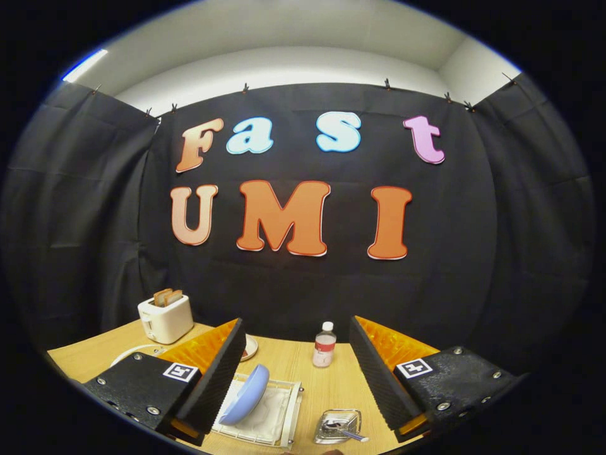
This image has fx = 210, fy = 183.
**Question:** Judging by depth only, is the white toaster at pixel (165, 318) nearer to the viewer than the spot at (263, 221)?
**Answer:** Yes.

**Question:** Now find how far the white toaster at pixel (165, 318) is from the spot at (263, 221). (in metres)
**Answer:** Around 0.514 m.

**Question:** Please report the distance between the lens and the spot at (437, 264). (in metres)
**Answer:** Around 0.631 m.

**Question:** how far away is the spot at (326, 88) from the camera in this shot
(in metres)
**Answer:** Around 0.738 m.

**Question:** Compared with the spot at (197, 121), is the wooden table at pixel (289, 359) closer to the camera?
**Answer:** Yes.

